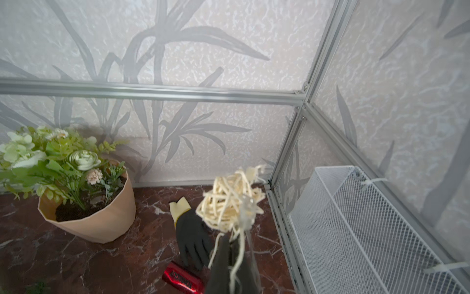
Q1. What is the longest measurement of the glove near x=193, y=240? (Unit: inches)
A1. 8.7 inches

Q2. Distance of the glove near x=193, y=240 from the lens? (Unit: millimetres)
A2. 527 millimetres

